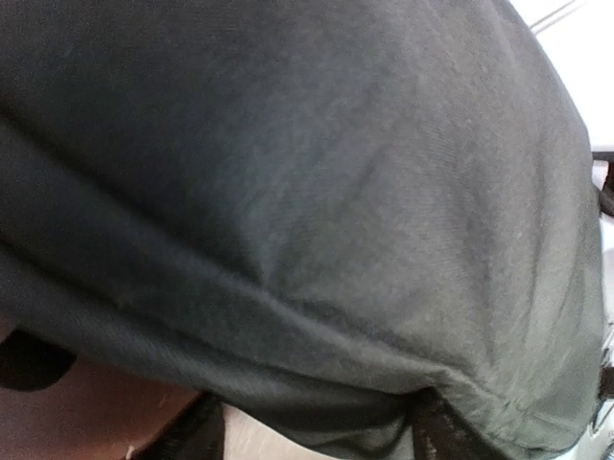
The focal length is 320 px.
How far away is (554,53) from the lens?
21.41 inches

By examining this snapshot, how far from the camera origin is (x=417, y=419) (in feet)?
0.284

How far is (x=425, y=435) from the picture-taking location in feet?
0.258

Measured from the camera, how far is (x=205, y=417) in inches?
3.03
